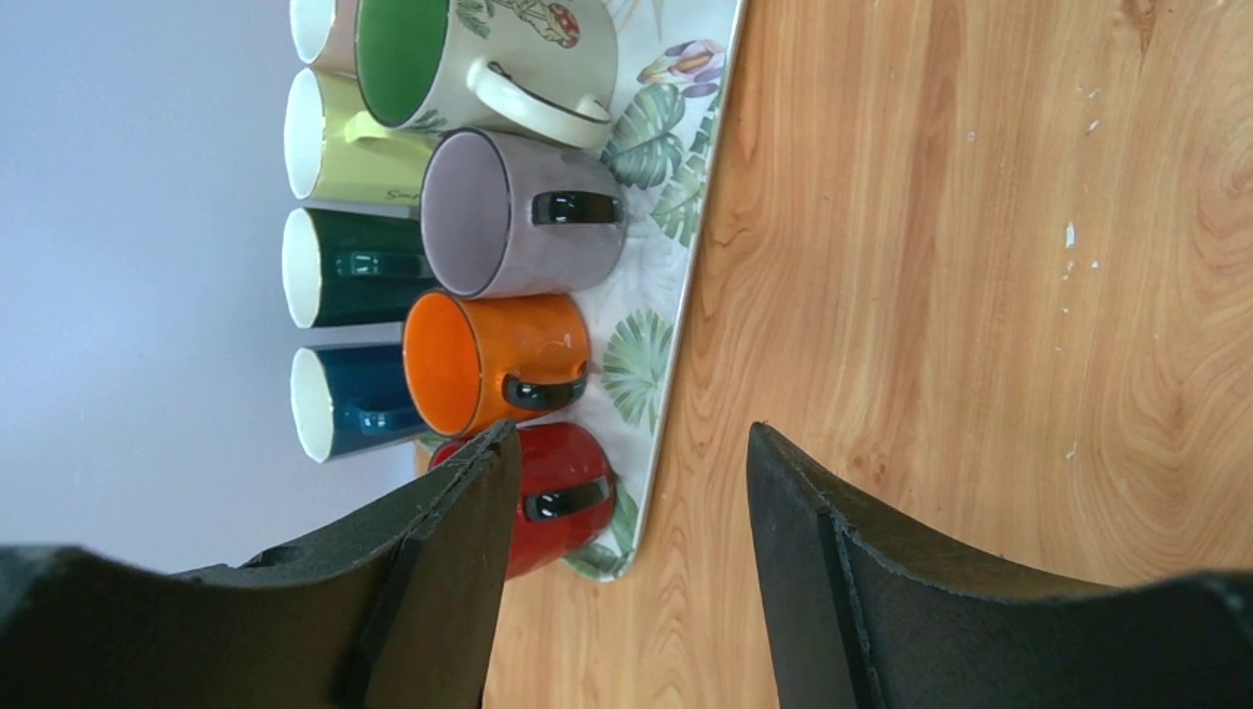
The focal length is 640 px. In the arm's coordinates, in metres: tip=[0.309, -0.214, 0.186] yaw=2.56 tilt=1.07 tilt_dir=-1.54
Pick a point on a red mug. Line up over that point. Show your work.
Red mug: pixel (563, 513)
Going straight down, the gripper lands at: (931, 379)
Gap right in the picture ≈ -0.154 m
Gap up in the picture ≈ -0.080 m
Picture right, in the arm's axes = (cos(yaw), sin(yaw)) = (cos(2.56), sin(2.56)) = (-0.836, 0.549)
Picture up, in the arm's axes = (-sin(yaw), cos(yaw)) = (-0.549, -0.836)
Move = gap right × picture right + gap up × picture up = -0.154 × (-0.836, 0.549) + (-0.080) × (-0.549, -0.836) = (0.173, -0.018) m
Target = tip + move = (0.309, -0.214) + (0.173, -0.018) = (0.482, -0.232) m
Distance to move = √(0.173² + (-0.018)²) = 0.174 m
Already lined up (within 0.02 m)? 0.174 ≥ 0.02, so no
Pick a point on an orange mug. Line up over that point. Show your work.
Orange mug: pixel (498, 353)
Going straight down, the gripper lands at: (931, 379)
Gap right in the picture ≈ -0.194 m
Gap up in the picture ≈ 0.002 m
Picture right, in the arm's axes = (cos(yaw), sin(yaw)) = (cos(2.56), sin(2.56)) = (-0.836, 0.549)
Picture up, in the arm's axes = (-sin(yaw), cos(yaw)) = (-0.549, -0.836)
Move = gap right × picture right + gap up × picture up = -0.194 × (-0.836, 0.549) + 0.002 × (-0.549, -0.836) = (0.161, -0.108) m
Target = tip + move = (0.309, -0.214) + (0.161, -0.108) = (0.470, -0.322) m
Distance to move = √(0.161² + (-0.108)²) = 0.194 m
Already lined up (within 0.02 m)? 0.194 ≥ 0.02, so no
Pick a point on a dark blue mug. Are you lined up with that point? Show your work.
Dark blue mug: pixel (353, 412)
Going straight down, the gripper lands at: (931, 379)
Gap right in the picture ≈ -0.324 m
Gap up in the picture ≈ -0.044 m
Picture right, in the arm's axes = (cos(yaw), sin(yaw)) = (cos(2.56), sin(2.56)) = (-0.836, 0.549)
Picture up, in the arm's axes = (-sin(yaw), cos(yaw)) = (-0.549, -0.836)
Move = gap right × picture right + gap up × picture up = -0.324 × (-0.836, 0.549) + (-0.044) × (-0.549, -0.836) = (0.295, -0.141) m
Target = tip + move = (0.309, -0.214) + (0.295, -0.141) = (0.604, -0.355) m
Distance to move = √(0.295² + (-0.141)²) = 0.327 m
Lined up (within 0.02 m)? 0.327 ≥ 0.02, so no
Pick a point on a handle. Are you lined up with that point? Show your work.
Handle: pixel (577, 126)
Going straight down, the gripper lands at: (931, 379)
Gap right in the picture ≈ -0.141 m
Gap up in the picture ≈ 0.114 m
Picture right, in the arm's axes = (cos(yaw), sin(yaw)) = (cos(2.56), sin(2.56)) = (-0.836, 0.549)
Picture up, in the arm's axes = (-sin(yaw), cos(yaw)) = (-0.549, -0.836)
Move = gap right × picture right + gap up × picture up = -0.141 × (-0.836, 0.549) + 0.114 × (-0.549, -0.836) = (0.055, -0.173) m
Target = tip + move = (0.309, -0.214) + (0.055, -0.173) = (0.364, -0.387) m
Distance to move = √(0.055² + (-0.173)²) = 0.182 m
Lined up (within 0.02 m)? 0.182 ≥ 0.02, so no
